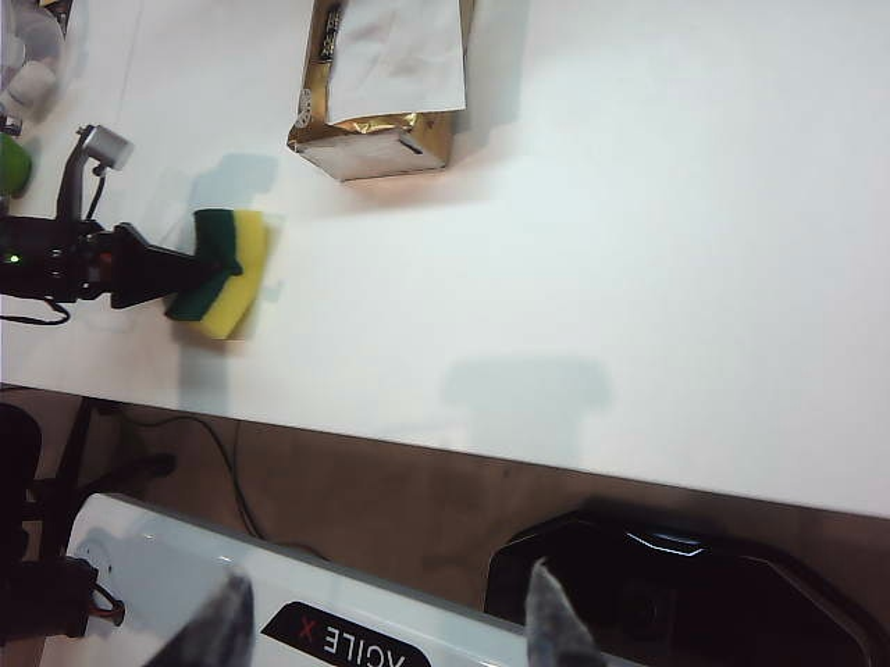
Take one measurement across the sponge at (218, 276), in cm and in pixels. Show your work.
Real size ≈ 10.2 cm
Opposite edges: (203, 333), (238, 210)
Size in the image = √((238 - 203)² + (333 - 210)²) = 128 px
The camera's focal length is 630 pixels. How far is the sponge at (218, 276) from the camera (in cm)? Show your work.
Distance = focal length · real size / size in the image = 630 · 10.2 / 128 = 50.2 cm
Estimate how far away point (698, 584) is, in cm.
91.1
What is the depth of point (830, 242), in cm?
27.6
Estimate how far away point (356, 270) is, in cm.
43.7
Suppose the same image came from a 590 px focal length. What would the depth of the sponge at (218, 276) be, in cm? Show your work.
Distance = focal length · real size / size in the image = 590 · 10.2 / 128 = 47.0 cm
